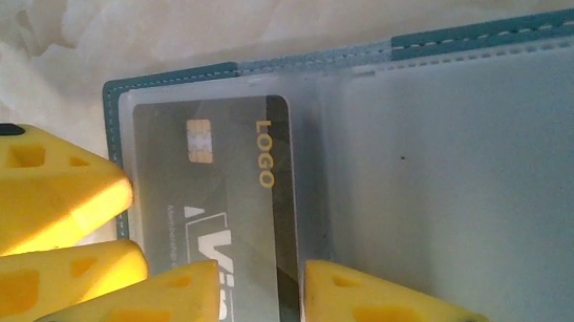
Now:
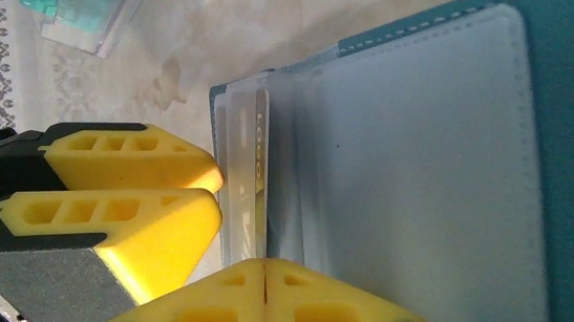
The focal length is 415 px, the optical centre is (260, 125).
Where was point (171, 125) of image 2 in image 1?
[47, 76]
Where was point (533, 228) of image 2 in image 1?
out of view
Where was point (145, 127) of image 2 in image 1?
moved
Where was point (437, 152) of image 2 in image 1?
[507, 143]
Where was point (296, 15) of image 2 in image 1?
out of view
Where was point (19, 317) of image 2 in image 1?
out of view
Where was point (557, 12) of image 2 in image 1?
out of view
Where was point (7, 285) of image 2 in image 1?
out of view
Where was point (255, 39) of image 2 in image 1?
out of view
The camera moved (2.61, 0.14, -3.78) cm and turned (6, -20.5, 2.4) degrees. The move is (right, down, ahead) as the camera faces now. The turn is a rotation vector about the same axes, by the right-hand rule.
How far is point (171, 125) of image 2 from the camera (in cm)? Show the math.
In image 1: (47, 76)
Lens distortion: small
With the camera's turn undone = (47, 76) rotated by (-6, 20.5, -2.4) degrees = (211, 128)
Disparity in x = 211 - 171 = 40 px
Pixels from centre = 211 - 260 = -49 px
Depth = (focal length × move right - pixels from centre × move ahead) / disparity = (415 × 2.61 - (-49) × (-3.78)) / 40 = (1083.15 - 185.22) / 40 = 897.93 / 40 = 22.4 cm
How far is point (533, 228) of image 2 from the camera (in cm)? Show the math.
In image 1: out of view, so can't triangulate
Depth by eye ≈ 7.3 cm
